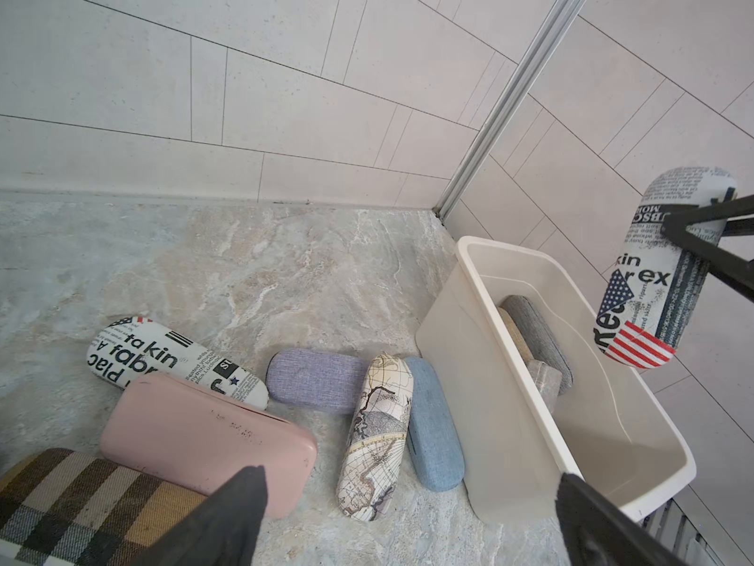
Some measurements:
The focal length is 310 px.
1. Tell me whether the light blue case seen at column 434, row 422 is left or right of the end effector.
Right.
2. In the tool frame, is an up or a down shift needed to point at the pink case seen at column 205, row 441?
Down.
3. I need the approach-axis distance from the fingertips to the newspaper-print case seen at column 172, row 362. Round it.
18 cm.
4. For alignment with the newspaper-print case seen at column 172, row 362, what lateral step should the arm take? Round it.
23 cm to the left.
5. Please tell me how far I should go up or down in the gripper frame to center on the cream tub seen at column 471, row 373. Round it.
16 cm down.
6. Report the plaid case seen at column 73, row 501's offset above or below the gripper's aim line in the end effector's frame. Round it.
13 cm down.
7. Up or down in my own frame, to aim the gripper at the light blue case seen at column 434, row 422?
Down.
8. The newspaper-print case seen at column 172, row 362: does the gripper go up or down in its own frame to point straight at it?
Down.
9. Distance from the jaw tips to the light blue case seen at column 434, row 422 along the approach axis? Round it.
22 cm.
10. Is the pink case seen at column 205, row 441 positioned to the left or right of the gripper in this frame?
Left.
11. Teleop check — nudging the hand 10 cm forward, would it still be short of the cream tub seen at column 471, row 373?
Yes.
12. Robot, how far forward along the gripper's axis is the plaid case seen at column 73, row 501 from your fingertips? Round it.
7 cm.
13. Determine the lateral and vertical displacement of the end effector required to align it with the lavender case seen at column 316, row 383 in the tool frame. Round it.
11 cm to the left, 16 cm down.
